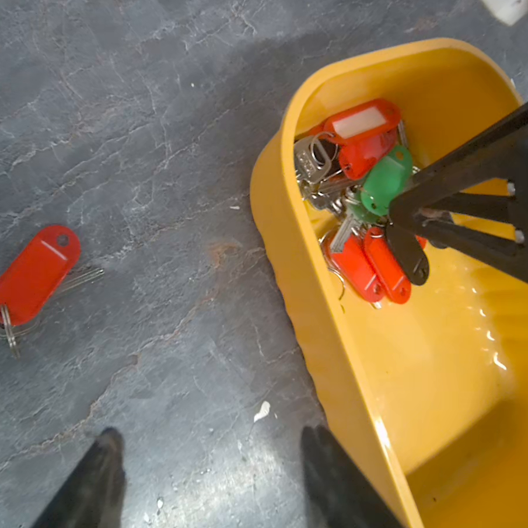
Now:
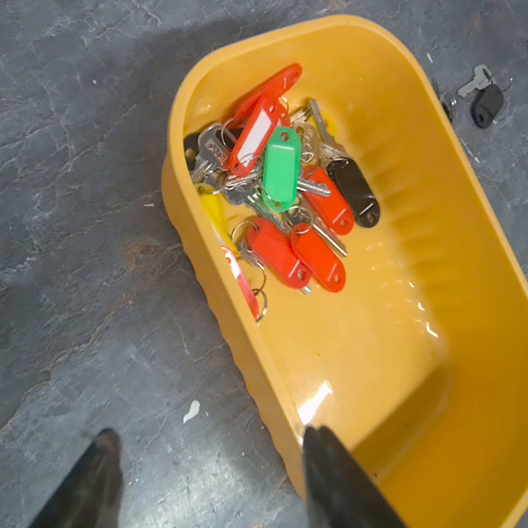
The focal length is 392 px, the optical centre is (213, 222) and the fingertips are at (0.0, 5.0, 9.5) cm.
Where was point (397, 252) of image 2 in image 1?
[470, 278]
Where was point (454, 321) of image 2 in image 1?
[524, 355]
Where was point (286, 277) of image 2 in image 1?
[362, 290]
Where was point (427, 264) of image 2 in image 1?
[500, 295]
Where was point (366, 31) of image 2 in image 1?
[470, 55]
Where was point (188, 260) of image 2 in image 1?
[268, 264]
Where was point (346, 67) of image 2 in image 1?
[446, 89]
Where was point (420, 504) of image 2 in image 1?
out of view
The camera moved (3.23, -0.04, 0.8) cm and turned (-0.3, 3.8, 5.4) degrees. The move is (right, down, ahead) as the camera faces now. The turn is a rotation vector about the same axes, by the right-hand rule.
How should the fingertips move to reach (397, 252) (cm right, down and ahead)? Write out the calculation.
In image 1: (470, 278)
Lens distortion: small
Corrected for the turn = (470, 278) rotated by (0.3, -3.8, -5.4) degrees = (438, 251)
Parallax in x = 438 - 397 = 41 px
Pixels from centre = 438 - 213 = 225 px
Depth = (focal length · move right - pixels from centre · move ahead) / parallax = (392 · 3.23 - 225 · 0.8) / 41 = (1266.16 - 180) / 41 = 1086.16 / 41 = 26.5 cm
Right of the camera = (x - centre x) · depth / focal length = (397 - 213) · 26.5 / 392 = 12.4 cm
Down from the camera = (y - centre y) · depth / focal length = (252 - 222) · 26.5 / 392 = 2.0 cm
From the fingertips = (right, down, depth) - fingertips = (12.4, 2.0, 26.5) - (0.0, 5.0, 9.5) = (12.4, -3.0, 17.0) cm
If I closed now, would that point be between the fingertips? no
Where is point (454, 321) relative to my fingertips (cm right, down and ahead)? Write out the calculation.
In image 1: (524, 355)
Lens distortion: small
Corrected for the turn = (524, 355) rotated by (0.3, -3.8, -5.4) degrees = (494, 319)
Parallax in x = 494 - 454 = 40 px
Pixels from centre = 494 - 213 = 281 px
Depth = (focal length · move right - pixels from centre · move ahead) / parallax = (392 · 3.23 - 281 · 0.8) / 40 = (1266.16 - 224.8) / 40 = 1041.36 / 40 = 26.0 cm
Right of the camera ≈ 16.0 cm
Down from the camera ≈ 6.2 cm
From the fingertips = (right, down, depth) - fingertips = (16.0, 6.2, 26.0) - (0.0, 5.0, 9.5) = (16.0, 1.2, 16.5) cm
If I closed now, would that point be between the fingertips? no
